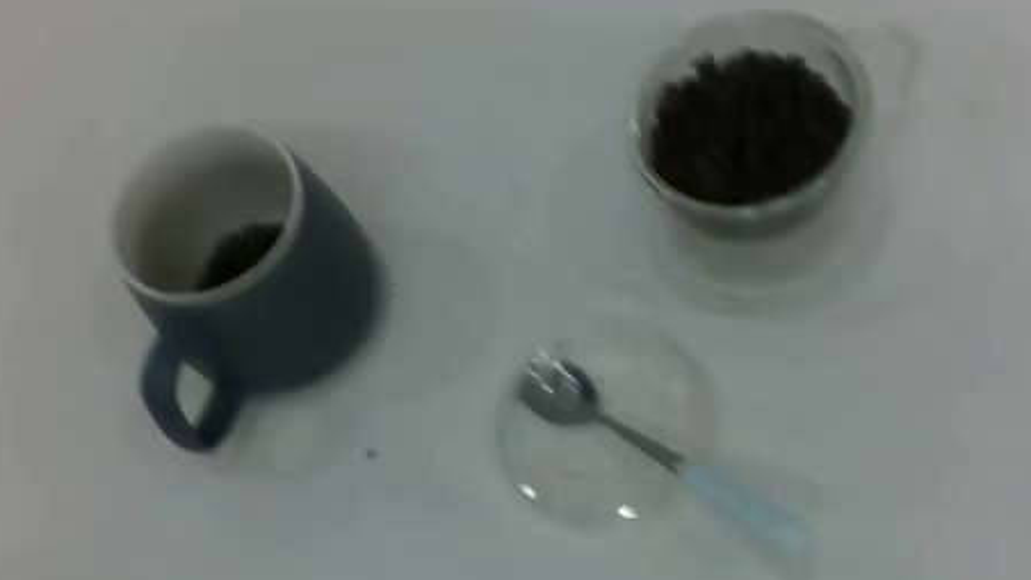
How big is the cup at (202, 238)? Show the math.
True size ≈ 10.6 cm
Opposite edges: (151, 157), (297, 387)
Apparent size = √((297 - 151)² + (387 - 157)²) = 272 px
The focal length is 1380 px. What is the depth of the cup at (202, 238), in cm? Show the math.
Depth = focal length × true size / apparent size = 1380 × 10.6 / 272 = 53.8 cm
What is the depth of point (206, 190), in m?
0.552
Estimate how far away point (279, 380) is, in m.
0.569
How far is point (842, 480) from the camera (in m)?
0.525
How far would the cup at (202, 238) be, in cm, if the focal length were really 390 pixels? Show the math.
Depth = focal length × true size / apparent size = 390 × 10.6 / 272 = 15.2 cm
